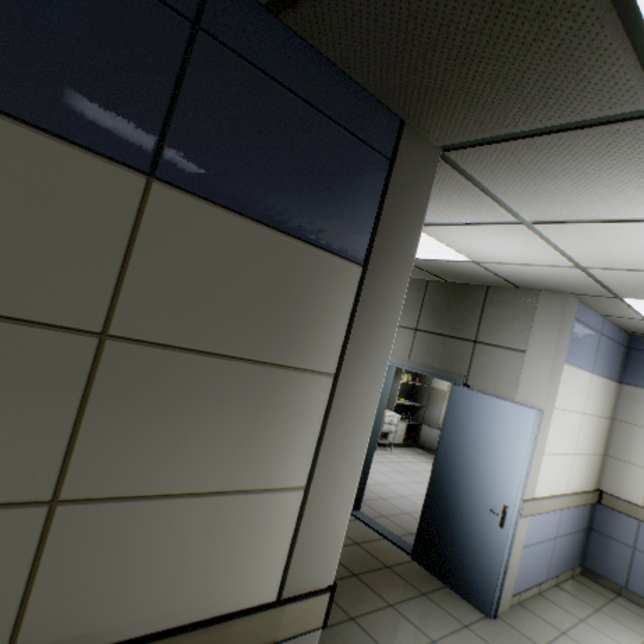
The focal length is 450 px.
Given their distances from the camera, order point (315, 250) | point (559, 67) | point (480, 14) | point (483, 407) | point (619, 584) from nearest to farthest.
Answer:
point (480, 14), point (559, 67), point (315, 250), point (483, 407), point (619, 584)

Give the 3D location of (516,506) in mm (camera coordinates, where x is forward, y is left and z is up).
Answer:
(4209, -1892, -1789)

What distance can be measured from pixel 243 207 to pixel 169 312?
446 mm

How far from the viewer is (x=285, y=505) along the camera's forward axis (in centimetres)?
192

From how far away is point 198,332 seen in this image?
1577 mm

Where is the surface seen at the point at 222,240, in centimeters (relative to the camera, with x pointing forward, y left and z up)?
(158, 34, 28)

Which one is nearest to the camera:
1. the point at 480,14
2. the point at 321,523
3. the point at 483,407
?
the point at 480,14

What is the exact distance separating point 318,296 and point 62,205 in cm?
93

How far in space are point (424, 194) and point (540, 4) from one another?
3.30ft

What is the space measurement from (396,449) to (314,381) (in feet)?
30.4

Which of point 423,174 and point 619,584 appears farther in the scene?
point 619,584

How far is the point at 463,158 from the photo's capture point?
2.16m

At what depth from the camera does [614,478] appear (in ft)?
18.6

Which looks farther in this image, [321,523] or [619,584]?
[619,584]

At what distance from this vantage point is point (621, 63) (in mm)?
1255

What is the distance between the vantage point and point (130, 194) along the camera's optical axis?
1.39 metres

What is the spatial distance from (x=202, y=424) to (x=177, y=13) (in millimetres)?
1328

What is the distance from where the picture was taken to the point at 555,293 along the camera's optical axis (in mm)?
4465

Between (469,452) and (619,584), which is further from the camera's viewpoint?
(619,584)

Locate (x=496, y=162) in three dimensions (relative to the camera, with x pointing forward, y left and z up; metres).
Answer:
(2.09, -0.86, 0.78)

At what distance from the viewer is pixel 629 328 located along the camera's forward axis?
210 inches

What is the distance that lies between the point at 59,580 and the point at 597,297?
4.62 meters

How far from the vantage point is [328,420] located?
1.95 meters
